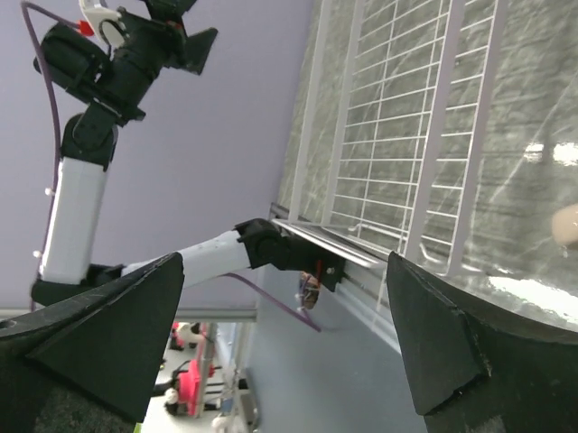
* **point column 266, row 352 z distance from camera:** 84cm
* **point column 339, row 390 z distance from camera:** 55cm
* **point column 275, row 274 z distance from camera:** 85cm
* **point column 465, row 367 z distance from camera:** 8cm
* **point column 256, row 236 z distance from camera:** 58cm
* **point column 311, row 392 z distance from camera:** 63cm
